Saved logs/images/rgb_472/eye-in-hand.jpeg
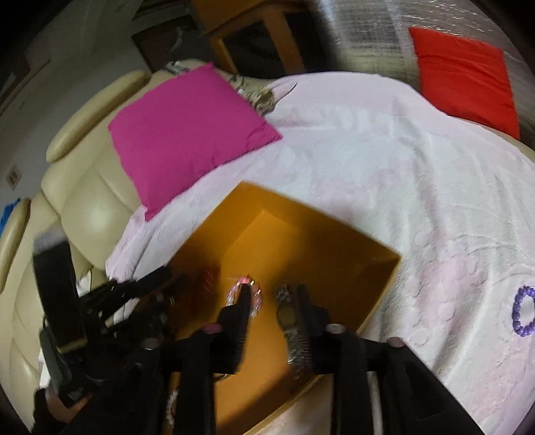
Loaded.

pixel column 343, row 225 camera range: 15.2 centimeters
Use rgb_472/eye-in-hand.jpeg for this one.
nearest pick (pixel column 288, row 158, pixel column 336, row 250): pixel column 336, row 250
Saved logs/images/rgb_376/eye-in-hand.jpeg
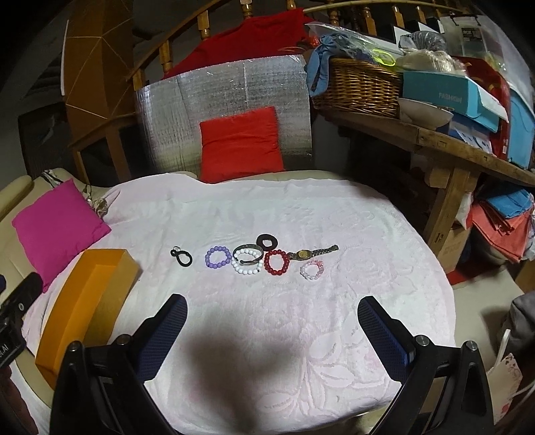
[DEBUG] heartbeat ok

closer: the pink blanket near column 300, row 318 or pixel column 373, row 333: pixel column 373, row 333
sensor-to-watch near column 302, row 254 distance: 41.4 centimeters
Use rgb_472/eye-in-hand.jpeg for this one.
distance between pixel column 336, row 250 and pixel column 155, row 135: 47.2 centimeters
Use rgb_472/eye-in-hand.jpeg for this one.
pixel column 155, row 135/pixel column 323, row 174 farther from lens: pixel column 155, row 135
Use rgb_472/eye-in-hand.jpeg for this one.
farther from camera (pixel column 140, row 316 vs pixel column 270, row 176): pixel column 270, row 176
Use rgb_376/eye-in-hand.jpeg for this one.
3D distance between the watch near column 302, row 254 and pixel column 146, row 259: 38.0 centimeters
